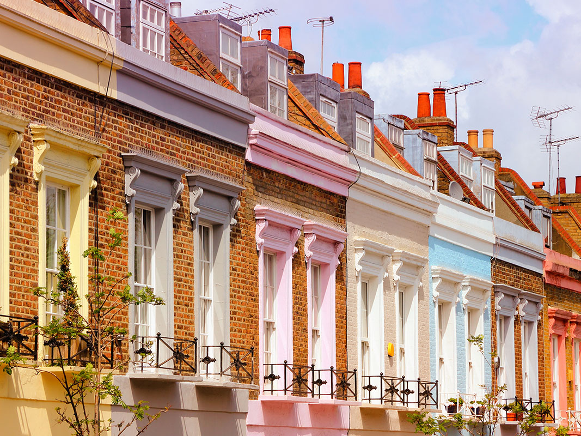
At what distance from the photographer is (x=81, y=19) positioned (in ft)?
60.3

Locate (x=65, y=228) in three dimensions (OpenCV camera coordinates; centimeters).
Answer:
(-299, 14, 1707)

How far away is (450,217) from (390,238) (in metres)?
3.26

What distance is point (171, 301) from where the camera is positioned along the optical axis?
62.4 ft

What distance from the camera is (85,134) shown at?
57.2 feet

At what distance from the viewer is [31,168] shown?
16229mm

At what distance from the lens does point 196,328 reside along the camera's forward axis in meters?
19.8

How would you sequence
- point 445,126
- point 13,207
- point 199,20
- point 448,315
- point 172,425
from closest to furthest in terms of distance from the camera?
1. point 13,207
2. point 172,425
3. point 199,20
4. point 448,315
5. point 445,126

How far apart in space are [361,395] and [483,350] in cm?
599

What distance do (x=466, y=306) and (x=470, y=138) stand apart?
11.7m

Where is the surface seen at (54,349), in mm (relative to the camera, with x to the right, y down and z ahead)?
(-2990, 1657, 16274)

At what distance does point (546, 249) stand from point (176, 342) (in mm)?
18182

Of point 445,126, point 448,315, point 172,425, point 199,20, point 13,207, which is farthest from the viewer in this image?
point 445,126

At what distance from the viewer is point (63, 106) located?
17.0 meters

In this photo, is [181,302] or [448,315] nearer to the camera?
[181,302]

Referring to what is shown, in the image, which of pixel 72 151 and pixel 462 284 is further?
pixel 462 284

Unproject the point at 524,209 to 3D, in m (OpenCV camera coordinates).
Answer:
(6.67, -0.26, 36.54)

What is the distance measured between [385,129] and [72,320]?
16295mm

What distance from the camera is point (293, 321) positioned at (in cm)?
2297

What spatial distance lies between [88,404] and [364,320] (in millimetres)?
10046

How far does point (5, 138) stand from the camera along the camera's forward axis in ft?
51.4

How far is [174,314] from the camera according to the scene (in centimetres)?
1923

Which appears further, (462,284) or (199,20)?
(462,284)
